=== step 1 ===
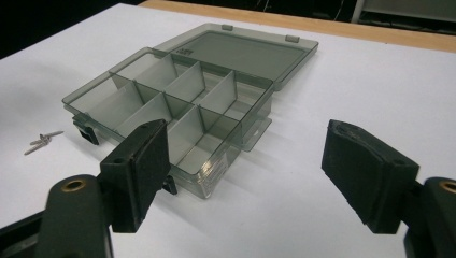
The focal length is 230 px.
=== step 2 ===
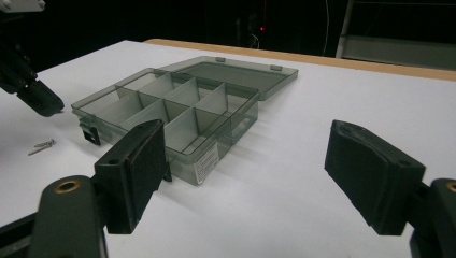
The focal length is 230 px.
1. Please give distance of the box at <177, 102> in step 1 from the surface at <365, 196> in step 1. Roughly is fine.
about 193 mm
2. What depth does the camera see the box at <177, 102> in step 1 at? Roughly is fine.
about 238 mm
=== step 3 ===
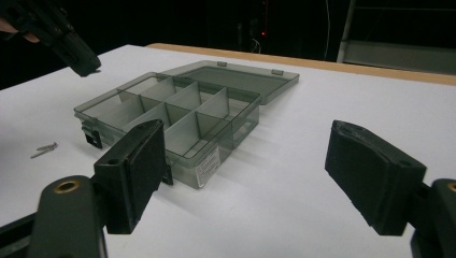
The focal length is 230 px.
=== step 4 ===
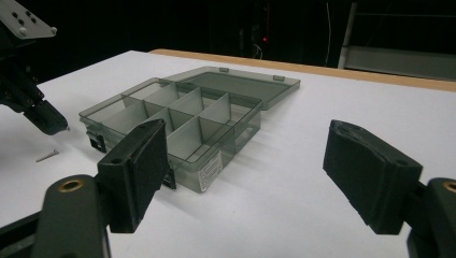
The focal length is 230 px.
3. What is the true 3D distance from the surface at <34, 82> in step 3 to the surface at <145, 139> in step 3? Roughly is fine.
about 546 mm
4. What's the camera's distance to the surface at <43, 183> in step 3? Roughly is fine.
about 245 mm
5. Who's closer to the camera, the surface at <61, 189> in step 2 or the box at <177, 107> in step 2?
the surface at <61, 189> in step 2
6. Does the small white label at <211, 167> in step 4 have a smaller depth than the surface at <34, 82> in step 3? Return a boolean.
true
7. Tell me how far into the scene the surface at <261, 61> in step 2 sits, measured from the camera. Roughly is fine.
about 458 mm
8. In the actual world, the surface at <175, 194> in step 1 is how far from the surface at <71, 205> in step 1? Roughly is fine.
about 148 mm
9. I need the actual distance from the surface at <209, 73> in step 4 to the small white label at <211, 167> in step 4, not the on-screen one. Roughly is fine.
about 292 mm
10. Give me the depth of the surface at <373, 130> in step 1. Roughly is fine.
about 234 mm
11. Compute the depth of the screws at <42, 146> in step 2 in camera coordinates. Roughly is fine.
about 289 mm
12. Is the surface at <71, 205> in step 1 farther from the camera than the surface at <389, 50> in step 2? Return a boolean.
false
